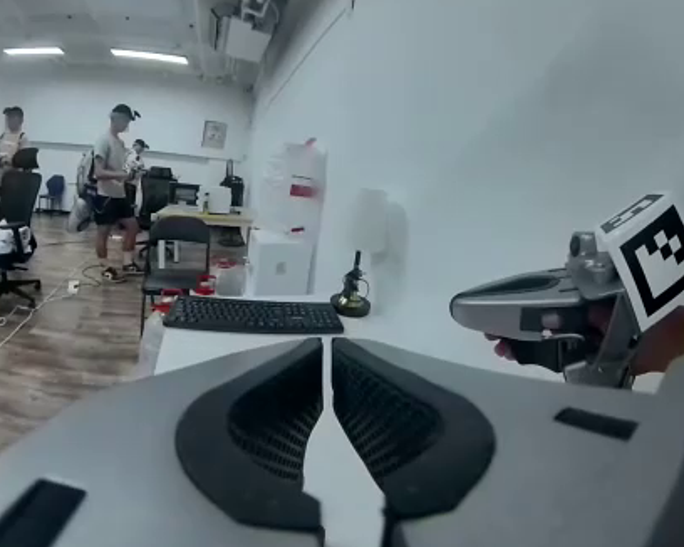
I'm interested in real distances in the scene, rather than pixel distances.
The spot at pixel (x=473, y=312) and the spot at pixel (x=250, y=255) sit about 124.4 centimeters from each other.
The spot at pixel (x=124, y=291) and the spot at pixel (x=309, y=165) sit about 211.5 centimeters from each other.
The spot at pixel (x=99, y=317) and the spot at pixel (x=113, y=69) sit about 502.7 centimeters from each other.
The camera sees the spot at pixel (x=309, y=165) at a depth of 114.0 centimeters.
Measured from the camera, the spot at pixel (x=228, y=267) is 173.6 centimeters away.
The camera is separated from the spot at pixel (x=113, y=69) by 265.2 centimeters.
